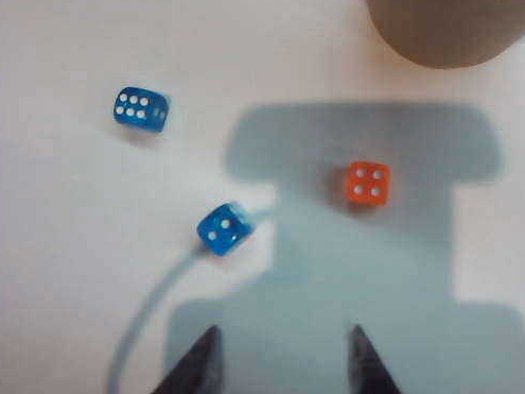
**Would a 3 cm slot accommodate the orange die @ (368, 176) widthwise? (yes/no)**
Yes.

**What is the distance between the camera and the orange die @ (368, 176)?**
13.7 cm.

